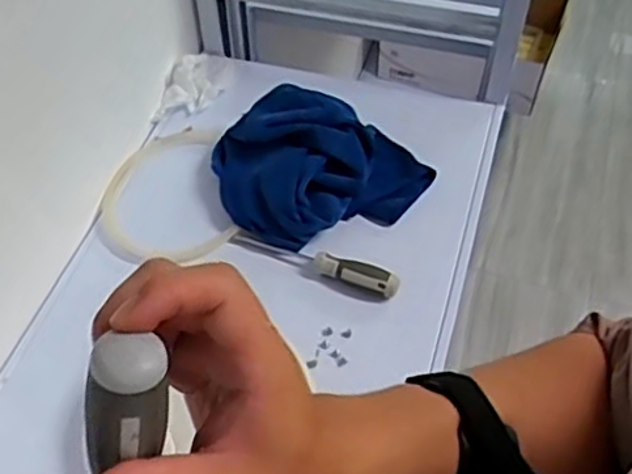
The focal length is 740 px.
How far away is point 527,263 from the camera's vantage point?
2.111m

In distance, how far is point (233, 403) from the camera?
0.290 m

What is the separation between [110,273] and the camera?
0.806 m

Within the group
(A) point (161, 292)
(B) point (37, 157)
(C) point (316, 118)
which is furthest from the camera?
(C) point (316, 118)

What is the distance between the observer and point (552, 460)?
42.3 cm

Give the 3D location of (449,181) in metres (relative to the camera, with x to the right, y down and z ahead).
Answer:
(0.151, -0.063, 0.856)

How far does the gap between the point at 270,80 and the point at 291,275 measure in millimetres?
346

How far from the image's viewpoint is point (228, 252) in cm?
81.6

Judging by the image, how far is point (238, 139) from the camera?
0.874 metres

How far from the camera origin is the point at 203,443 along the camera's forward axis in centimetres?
29.5

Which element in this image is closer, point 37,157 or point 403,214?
point 37,157

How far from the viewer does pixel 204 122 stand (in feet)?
3.112

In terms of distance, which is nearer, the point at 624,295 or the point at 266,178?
the point at 266,178

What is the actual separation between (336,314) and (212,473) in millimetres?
501

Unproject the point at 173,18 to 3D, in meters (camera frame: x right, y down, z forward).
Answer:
(-0.185, -0.283, 0.953)

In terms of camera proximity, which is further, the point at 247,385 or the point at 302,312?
the point at 302,312

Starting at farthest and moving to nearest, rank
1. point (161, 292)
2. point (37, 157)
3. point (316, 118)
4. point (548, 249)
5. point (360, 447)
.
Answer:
point (548, 249) > point (316, 118) > point (37, 157) > point (360, 447) > point (161, 292)

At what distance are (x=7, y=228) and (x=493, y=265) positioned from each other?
61.96 inches

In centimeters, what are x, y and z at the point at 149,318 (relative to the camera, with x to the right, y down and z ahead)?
(-6.0, 2.9, 26.3)

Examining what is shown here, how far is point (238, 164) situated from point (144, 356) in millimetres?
621

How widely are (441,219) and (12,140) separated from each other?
468 mm

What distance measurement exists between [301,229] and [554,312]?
155.7 cm

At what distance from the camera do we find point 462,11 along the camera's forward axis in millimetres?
936
